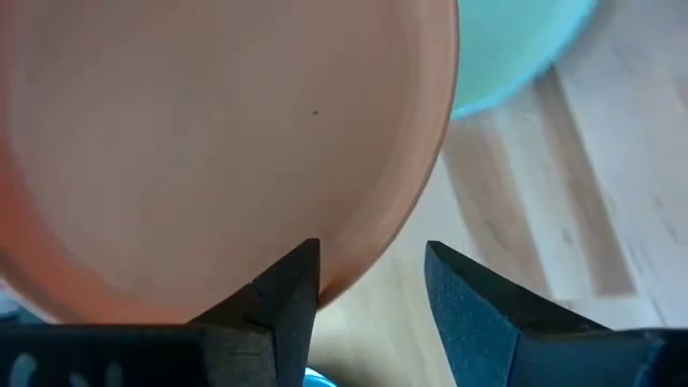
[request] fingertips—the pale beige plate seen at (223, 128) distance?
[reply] That's about 3.0 inches.
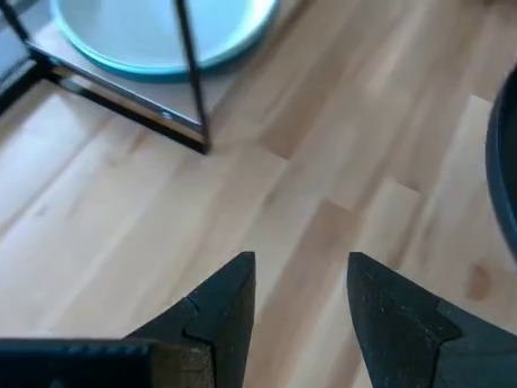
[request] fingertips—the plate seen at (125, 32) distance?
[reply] That's about 11.8 inches.
